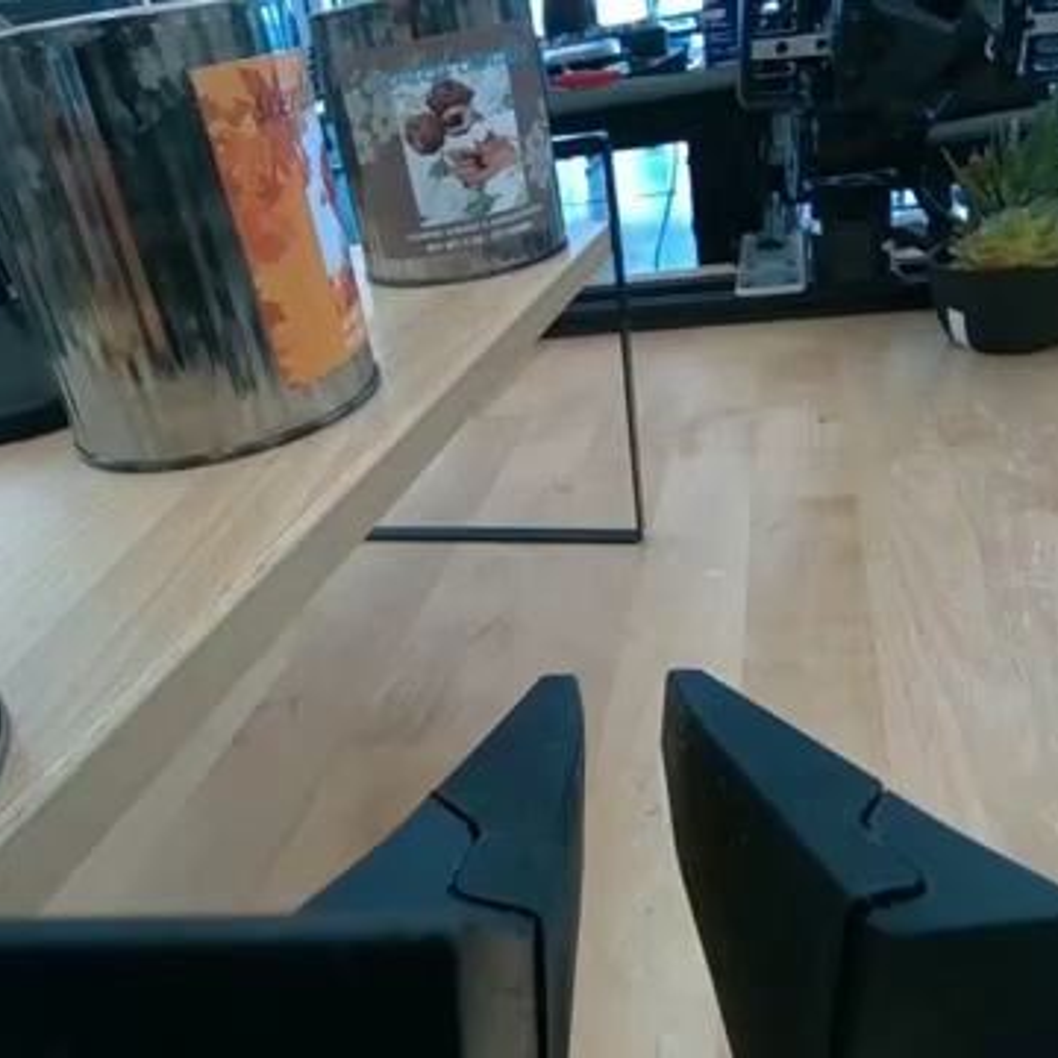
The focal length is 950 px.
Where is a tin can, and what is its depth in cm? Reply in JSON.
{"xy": [133, 113], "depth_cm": 17.2}
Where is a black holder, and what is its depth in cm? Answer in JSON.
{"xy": [465, 533], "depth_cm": 47.7}
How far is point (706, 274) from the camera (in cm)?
76.7
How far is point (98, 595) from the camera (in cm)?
16.3
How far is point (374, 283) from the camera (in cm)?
33.7
